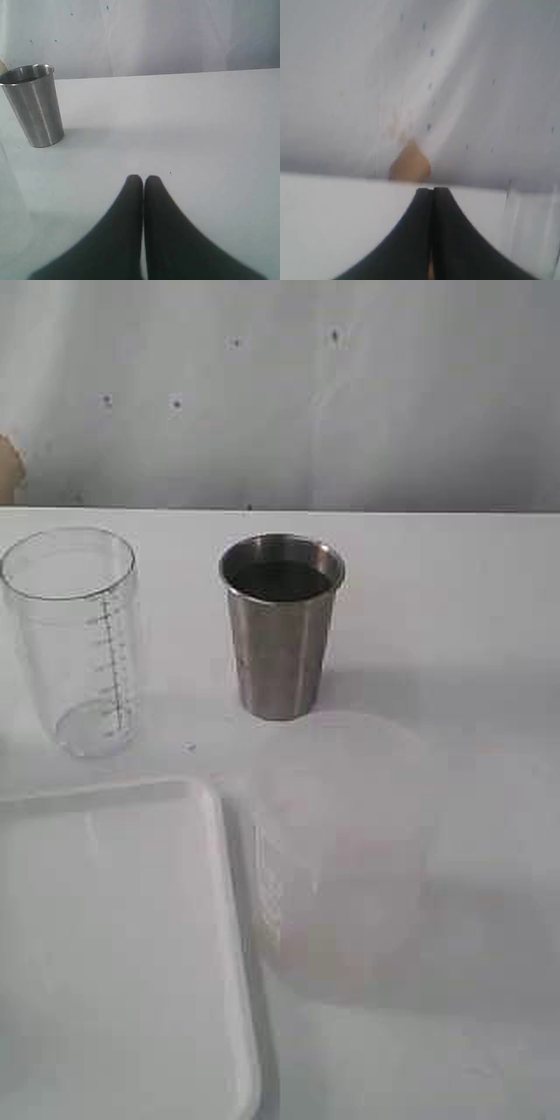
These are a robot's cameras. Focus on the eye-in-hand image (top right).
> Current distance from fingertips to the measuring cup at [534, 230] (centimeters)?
From the fingertips, the distance to the measuring cup at [534, 230] comes to 31.3 cm.
